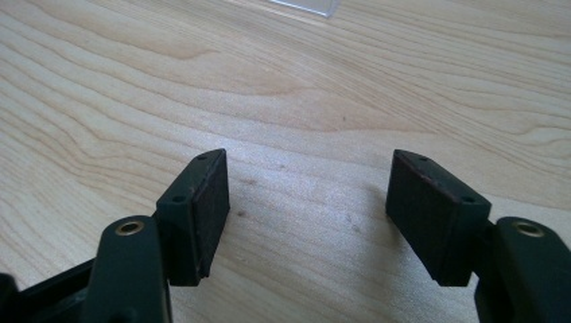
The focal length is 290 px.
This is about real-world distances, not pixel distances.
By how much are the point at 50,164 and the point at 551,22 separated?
25.6cm

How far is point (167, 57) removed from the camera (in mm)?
144

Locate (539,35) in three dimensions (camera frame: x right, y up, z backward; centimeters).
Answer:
(13.7, 6.7, -15.3)

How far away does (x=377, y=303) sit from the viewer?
91mm

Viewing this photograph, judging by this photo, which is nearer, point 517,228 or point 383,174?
point 517,228

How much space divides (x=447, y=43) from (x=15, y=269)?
8.18 inches

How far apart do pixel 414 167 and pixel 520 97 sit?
97mm

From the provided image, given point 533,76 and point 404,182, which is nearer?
point 404,182

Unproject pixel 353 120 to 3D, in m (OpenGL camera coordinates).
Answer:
(0.031, 0.018, -0.125)

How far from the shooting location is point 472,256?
6.5cm

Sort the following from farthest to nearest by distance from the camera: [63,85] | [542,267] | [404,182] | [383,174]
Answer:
[63,85] → [383,174] → [404,182] → [542,267]

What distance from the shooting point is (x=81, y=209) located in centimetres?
10.6

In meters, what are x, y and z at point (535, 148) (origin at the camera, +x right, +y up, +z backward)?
(0.105, 0.005, -0.119)

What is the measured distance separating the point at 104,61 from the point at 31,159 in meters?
0.06

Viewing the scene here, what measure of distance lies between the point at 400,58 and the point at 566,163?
3.19 inches

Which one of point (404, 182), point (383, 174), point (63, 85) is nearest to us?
point (404, 182)

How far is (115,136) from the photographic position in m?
0.12

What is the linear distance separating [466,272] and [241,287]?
0.209 feet

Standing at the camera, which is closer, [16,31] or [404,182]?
[404,182]

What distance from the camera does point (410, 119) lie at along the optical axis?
126 millimetres

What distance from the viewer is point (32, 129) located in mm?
123

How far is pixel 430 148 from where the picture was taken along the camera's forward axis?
0.12 m

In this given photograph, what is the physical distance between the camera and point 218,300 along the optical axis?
92mm
